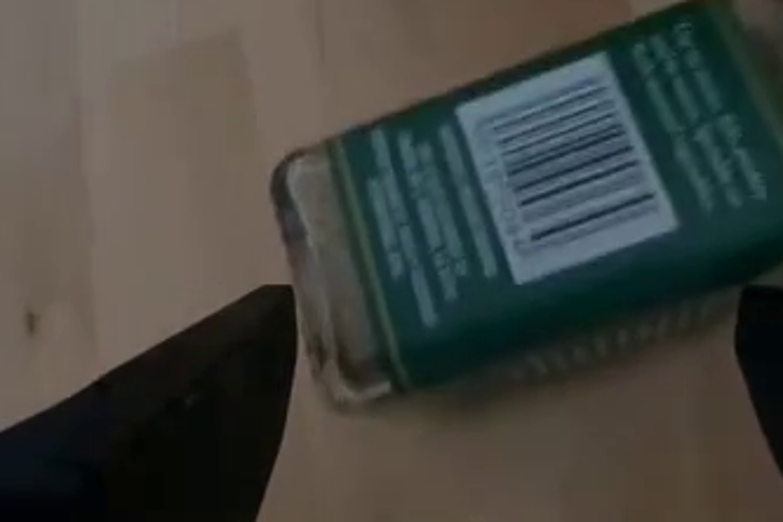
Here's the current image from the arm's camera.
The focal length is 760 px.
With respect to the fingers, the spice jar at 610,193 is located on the right.
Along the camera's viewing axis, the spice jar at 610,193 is 0.104 m out.
